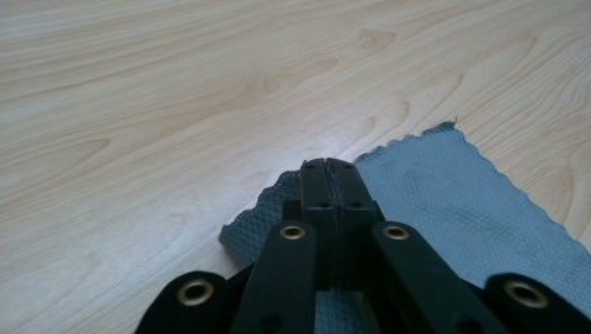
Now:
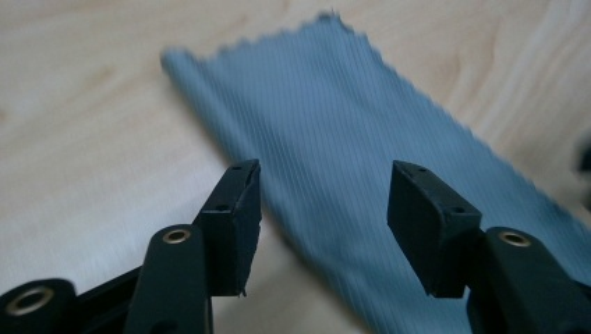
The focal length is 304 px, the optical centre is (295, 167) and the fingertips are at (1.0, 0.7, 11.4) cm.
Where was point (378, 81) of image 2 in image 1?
[497, 194]
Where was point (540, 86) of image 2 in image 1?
out of view
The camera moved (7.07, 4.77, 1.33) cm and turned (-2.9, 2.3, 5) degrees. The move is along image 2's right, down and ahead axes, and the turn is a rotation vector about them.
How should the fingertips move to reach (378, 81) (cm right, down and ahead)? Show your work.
Same point in image 1: (497, 194)
Lens distortion: small
Without the rotation = (497, 194) rotated by (2.9, -2.3, -5) degrees = (480, 161)
Shift in x = 480 - 378 = 102 px
Pixels from centre = 480 - 295 = 185 px
Depth = (focal length * move right - pixels from centre * move ahead) / shift = (304 * 7.07 - 185 * 1.33) / 102 = (2149.28 - 246.05) / 102 = 1903.23 / 102 = 18.7 cm
Right of the camera = (x - centre x) * depth / focal length = (378 - 295) * 18.7 / 304 = 5.1 cm
Down from the camera = (y - centre y) * depth / focal length = (81 - 167) * 18.7 / 304 = -5.3 cm
From the fingertips = (right, down, depth) - fingertips = (5.1, -5.3, 18.7) - (1.0, 0.7, 11.4) = (4.1, -6.0, 7.3) cm
Is that point where the fingertips would close? no
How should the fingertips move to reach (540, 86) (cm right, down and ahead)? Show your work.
Same point in image 1: out of view, so can't triangulate
Estimated depth: about 19.4 cm
Right of the camera: about 15.8 cm
Down from the camera: about -5.2 cm
From the fingertips = (right, down, depth) - fingertips = (15.8, -5.2, 19.4) - (1.0, 0.7, 11.4) = (14.8, -5.9, 8.0) cm
Is that point where the fingertips would close? no
